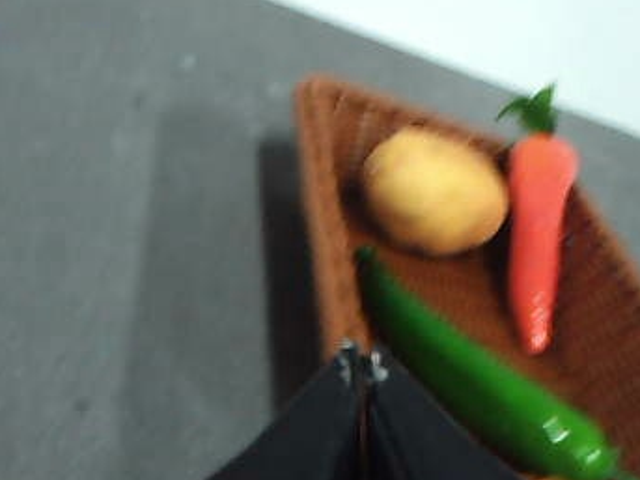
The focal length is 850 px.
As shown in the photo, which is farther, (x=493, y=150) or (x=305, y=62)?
(x=305, y=62)

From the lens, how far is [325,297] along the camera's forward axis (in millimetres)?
314

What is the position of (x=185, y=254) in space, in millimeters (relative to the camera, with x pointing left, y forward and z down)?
(63, 400, 7)

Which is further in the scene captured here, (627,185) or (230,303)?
(627,185)

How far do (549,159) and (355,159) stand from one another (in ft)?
0.371

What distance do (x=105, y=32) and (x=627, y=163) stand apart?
497 mm

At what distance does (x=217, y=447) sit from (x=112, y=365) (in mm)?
51

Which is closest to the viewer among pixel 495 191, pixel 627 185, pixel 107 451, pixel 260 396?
pixel 107 451

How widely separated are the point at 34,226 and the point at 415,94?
1.344 ft

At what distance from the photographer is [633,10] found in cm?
78.8

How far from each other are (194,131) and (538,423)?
10.30 inches

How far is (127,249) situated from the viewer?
386 millimetres

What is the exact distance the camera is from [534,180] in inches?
18.77

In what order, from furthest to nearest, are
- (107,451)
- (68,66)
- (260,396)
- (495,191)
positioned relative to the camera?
(68,66)
(495,191)
(260,396)
(107,451)

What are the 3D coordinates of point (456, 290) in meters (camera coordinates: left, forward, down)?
(-0.073, 0.450, 0.027)

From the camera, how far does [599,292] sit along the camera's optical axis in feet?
1.452

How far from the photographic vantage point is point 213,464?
12.19 inches

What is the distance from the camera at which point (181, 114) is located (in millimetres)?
508

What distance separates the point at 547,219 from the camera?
464 mm

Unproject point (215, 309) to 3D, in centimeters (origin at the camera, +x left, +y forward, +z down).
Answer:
(4.6, 37.8, 3.0)

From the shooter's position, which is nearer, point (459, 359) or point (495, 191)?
point (459, 359)

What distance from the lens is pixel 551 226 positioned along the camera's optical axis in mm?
462

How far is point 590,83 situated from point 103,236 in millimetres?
597
